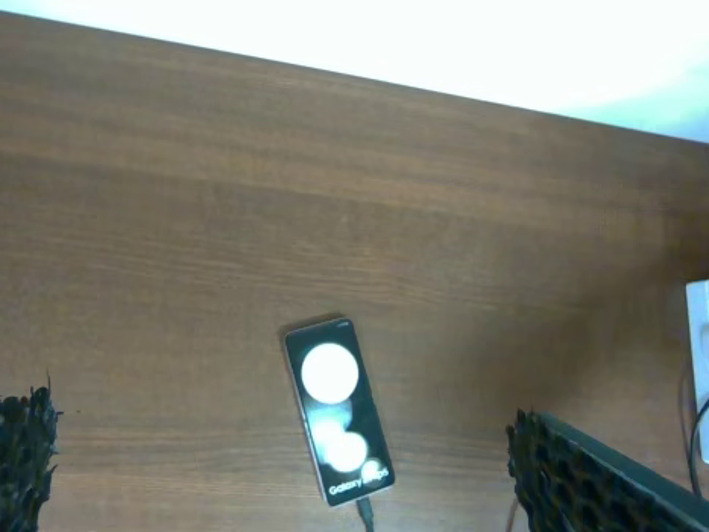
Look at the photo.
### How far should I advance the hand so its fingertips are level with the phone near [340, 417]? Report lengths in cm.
About 28.5 centimeters.

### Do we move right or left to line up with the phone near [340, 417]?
My answer: right.

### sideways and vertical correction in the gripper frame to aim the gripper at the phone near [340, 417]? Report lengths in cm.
Shift 4.6 centimeters right and 26.9 centimeters down.

